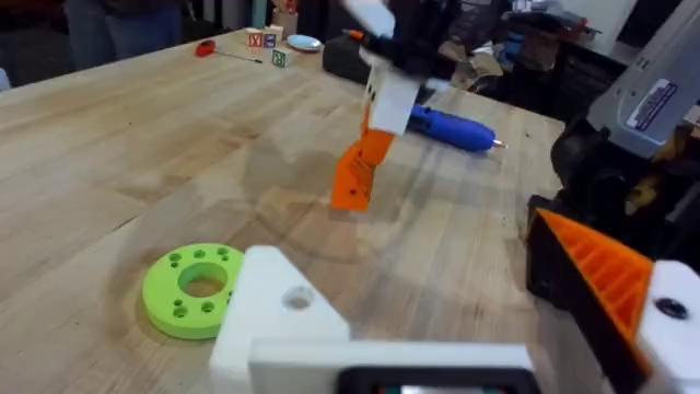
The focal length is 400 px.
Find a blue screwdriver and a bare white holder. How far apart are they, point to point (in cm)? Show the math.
Blue screwdriver: pixel (454, 129), depth ≈ 65.4 cm
Bare white holder: pixel (282, 317), depth ≈ 10.0 cm
Difference in the image plane ≈ 24.2 cm
Depth difference = 65.4 - 10.0 = 55.4 cm
Distance = √(difference in the image plane² + depth difference²) = √(24.2² + 55.4²) = 60.5 cm
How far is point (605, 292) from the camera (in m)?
0.124
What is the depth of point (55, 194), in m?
0.398
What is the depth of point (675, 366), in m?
0.093
